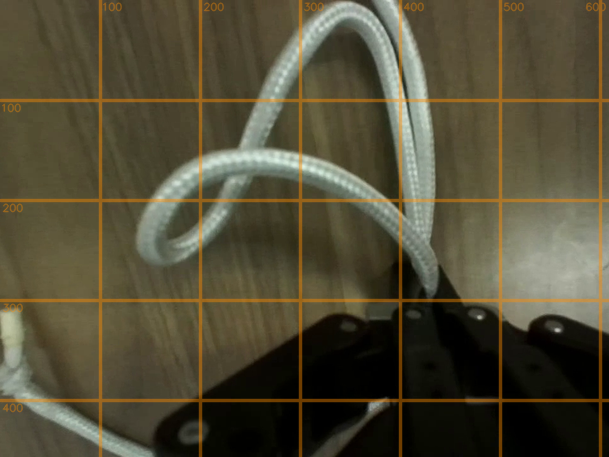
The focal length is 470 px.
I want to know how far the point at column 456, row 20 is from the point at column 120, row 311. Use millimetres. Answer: 153 mm
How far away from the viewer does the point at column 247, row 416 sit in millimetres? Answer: 90 mm
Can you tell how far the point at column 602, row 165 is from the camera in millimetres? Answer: 152 mm
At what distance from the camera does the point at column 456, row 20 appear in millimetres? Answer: 140 mm
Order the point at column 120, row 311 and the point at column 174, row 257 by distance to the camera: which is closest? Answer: the point at column 174, row 257
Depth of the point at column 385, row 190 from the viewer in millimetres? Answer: 159 mm
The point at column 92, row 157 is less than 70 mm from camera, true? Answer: no
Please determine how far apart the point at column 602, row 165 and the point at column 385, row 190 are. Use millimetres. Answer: 74 mm
